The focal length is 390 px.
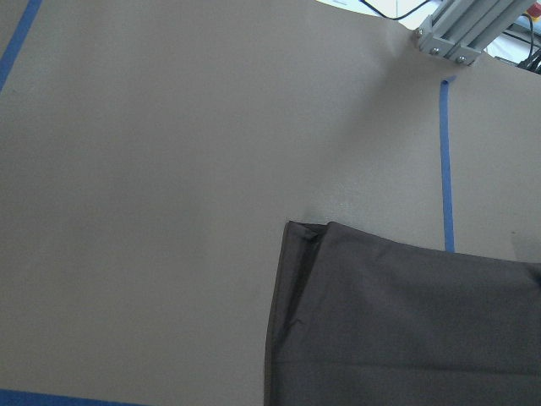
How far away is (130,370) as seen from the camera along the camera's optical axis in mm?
264

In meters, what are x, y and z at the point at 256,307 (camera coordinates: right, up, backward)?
(-0.011, -0.078, -0.299)

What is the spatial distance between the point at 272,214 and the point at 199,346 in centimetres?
11.7

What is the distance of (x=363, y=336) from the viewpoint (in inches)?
12.32

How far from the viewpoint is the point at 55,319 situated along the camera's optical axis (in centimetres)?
26.2

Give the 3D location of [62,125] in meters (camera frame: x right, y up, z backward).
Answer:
(-0.163, 0.062, -0.306)

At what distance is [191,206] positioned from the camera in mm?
312

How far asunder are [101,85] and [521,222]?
415 mm

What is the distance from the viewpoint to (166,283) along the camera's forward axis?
288mm

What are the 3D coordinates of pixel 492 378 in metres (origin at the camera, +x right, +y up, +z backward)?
(0.187, -0.146, -0.330)

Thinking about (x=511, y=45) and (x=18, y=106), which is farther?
(x=511, y=45)

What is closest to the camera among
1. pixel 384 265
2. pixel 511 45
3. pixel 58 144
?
pixel 58 144

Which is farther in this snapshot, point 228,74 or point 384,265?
point 228,74

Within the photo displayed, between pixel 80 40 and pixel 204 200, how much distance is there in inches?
6.90

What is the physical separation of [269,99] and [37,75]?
192 millimetres

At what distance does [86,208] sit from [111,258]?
0.138 feet

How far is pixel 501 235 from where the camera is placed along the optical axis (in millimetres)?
383

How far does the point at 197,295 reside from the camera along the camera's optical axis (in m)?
0.291

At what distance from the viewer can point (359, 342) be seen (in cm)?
31.0

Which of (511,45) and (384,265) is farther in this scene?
(511,45)

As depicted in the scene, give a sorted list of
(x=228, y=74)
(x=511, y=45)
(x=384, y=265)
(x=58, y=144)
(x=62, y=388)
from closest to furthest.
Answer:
(x=62, y=388)
(x=58, y=144)
(x=384, y=265)
(x=228, y=74)
(x=511, y=45)

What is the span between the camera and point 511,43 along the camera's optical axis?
591mm

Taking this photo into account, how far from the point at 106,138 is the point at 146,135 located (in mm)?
30
